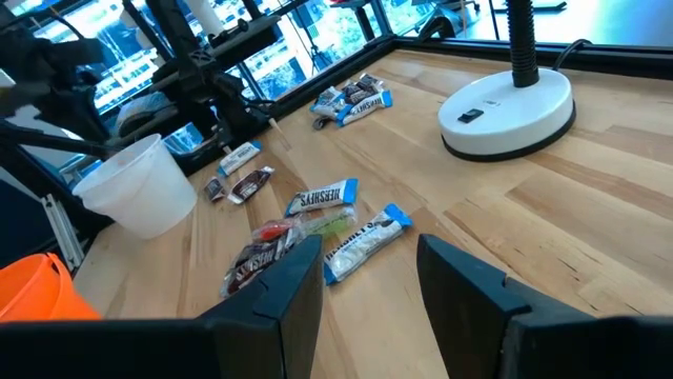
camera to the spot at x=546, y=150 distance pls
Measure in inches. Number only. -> 11.9
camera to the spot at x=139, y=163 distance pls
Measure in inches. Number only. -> 19.2
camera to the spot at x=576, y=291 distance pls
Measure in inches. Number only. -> 7.9
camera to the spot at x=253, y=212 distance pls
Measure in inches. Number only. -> 18.0
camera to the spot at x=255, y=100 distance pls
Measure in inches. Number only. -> 28.9
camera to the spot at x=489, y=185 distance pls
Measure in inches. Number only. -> 11.8
